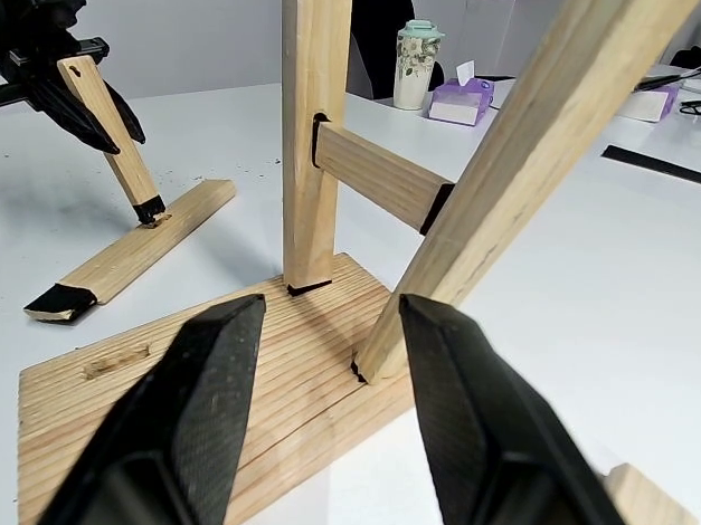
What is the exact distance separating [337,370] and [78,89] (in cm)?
26.6

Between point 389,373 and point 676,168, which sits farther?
point 676,168

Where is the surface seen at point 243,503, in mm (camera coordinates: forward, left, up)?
(143, 47, -107)

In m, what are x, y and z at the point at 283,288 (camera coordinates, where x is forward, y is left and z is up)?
(0.249, 0.050, -0.020)

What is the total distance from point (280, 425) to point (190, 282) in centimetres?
16.5

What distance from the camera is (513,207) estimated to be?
0.384ft

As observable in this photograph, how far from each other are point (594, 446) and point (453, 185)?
174mm

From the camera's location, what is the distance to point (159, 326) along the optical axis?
0.212 meters

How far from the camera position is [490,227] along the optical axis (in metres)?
0.120

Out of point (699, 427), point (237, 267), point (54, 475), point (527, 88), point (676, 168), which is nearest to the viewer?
point (527, 88)

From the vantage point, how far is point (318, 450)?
0.524 feet

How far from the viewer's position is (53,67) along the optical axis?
24.6 centimetres

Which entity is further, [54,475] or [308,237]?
[308,237]

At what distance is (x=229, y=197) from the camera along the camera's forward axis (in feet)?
1.285

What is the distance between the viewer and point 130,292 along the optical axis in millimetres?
269

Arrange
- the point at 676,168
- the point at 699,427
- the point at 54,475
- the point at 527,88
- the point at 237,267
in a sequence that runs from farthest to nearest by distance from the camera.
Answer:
the point at 676,168, the point at 237,267, the point at 699,427, the point at 54,475, the point at 527,88

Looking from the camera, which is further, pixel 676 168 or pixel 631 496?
pixel 676 168

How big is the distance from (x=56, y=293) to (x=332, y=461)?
232mm

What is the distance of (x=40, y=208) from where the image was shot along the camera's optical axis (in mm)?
357

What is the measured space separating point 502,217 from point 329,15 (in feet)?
0.462

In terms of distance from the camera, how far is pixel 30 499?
13.2 centimetres

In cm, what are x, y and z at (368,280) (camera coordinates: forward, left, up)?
(25.8, -1.3, -1.4)

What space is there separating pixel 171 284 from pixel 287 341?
133mm
